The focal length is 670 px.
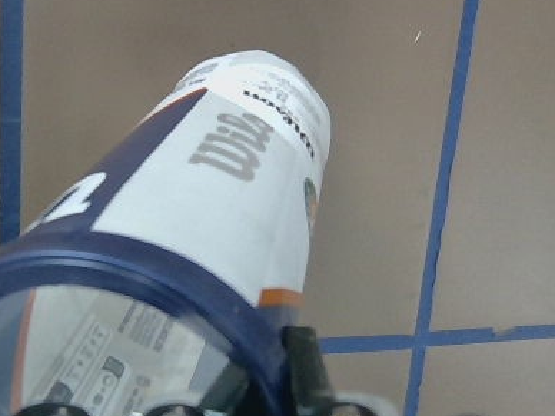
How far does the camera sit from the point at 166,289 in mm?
132

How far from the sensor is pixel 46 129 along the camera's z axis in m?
0.29

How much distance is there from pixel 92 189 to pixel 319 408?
0.08m

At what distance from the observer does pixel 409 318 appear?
1.366 ft

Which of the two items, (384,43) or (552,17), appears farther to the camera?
(552,17)

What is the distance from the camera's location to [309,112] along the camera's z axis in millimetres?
263

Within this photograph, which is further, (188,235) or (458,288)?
(458,288)

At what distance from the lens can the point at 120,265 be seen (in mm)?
130

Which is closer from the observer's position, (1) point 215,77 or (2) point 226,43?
(1) point 215,77

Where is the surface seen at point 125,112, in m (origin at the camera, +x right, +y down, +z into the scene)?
(-0.071, -0.045, 0.308)

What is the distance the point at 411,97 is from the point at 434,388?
189 millimetres

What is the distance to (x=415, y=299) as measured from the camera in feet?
1.36

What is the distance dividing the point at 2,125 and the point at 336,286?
0.661ft

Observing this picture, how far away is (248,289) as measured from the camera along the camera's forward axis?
0.484 feet

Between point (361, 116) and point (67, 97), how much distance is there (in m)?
0.16

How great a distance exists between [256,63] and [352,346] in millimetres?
198

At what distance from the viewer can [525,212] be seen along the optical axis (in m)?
0.44

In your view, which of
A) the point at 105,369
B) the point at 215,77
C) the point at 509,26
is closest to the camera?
the point at 105,369

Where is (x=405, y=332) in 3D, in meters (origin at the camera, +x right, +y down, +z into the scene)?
(0.078, 0.076, 0.417)

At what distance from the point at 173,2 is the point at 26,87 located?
7.8 centimetres

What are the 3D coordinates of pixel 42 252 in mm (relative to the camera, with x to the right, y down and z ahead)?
(-47, 9, 131)

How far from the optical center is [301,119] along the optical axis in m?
0.25

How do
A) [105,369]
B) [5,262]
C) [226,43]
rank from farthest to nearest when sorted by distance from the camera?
[226,43] → [105,369] → [5,262]
